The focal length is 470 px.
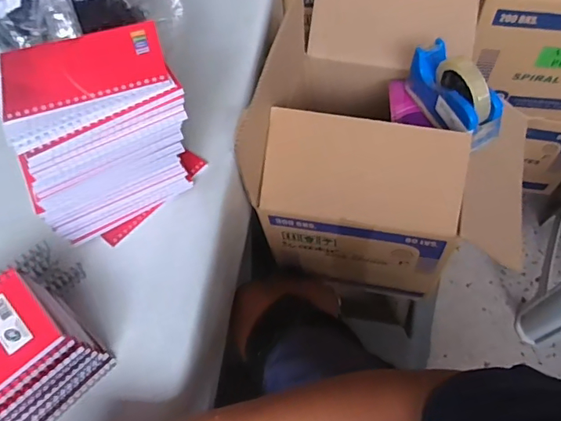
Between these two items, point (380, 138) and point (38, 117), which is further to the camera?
point (380, 138)

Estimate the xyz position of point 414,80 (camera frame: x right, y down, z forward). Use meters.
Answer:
(0.207, -0.201, 0.697)

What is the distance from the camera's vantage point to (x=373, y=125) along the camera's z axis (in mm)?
598

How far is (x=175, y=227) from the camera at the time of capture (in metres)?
0.51

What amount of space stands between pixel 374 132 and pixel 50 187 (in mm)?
367

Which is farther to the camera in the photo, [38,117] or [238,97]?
[238,97]

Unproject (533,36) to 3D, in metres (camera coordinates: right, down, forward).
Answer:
(0.452, -0.312, 0.777)

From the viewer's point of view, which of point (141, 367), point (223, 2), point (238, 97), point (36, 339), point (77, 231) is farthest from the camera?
point (223, 2)

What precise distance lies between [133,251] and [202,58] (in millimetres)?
281

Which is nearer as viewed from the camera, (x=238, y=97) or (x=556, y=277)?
(x=238, y=97)

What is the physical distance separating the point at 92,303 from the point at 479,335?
1040mm

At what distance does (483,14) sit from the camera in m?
0.76

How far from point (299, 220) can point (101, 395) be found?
0.32 metres

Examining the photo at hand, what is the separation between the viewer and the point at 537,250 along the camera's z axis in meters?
1.25

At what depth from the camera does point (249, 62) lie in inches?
24.42

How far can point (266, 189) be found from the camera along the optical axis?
2.146 ft

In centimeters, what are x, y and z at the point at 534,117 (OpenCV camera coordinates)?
(54.5, -20.0, 93.2)

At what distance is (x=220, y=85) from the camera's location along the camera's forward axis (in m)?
0.61

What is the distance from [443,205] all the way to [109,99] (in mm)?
414

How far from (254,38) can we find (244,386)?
45.3 centimetres

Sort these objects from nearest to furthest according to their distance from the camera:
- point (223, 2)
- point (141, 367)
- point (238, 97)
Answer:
1. point (141, 367)
2. point (238, 97)
3. point (223, 2)

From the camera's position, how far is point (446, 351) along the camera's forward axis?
1.19m

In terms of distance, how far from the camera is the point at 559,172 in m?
1.09
